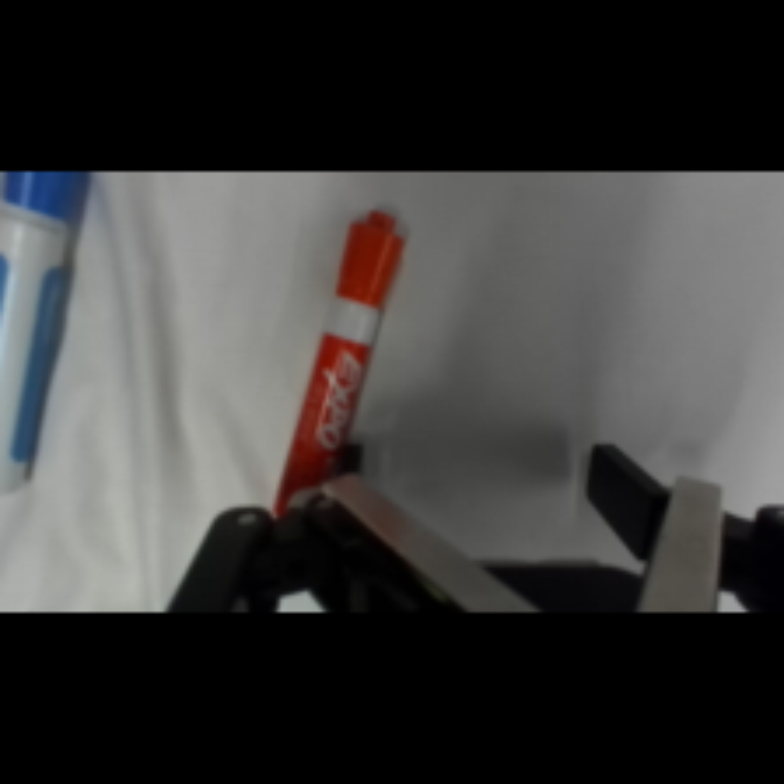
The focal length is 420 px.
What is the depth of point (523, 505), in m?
0.151
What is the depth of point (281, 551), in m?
0.098
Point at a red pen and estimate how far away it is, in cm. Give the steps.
Location: (372, 250)
Edges: (318, 361), (362, 373)
Apparent size = sqrt((362 - 318)^2 + (373 - 361)^2) = 46 px
Actual size: about 1.4 cm
Distance from the camera = focal length * actual size / apparent size = 420 * 1.4 / 46 = 12.8 cm
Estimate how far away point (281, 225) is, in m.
0.135
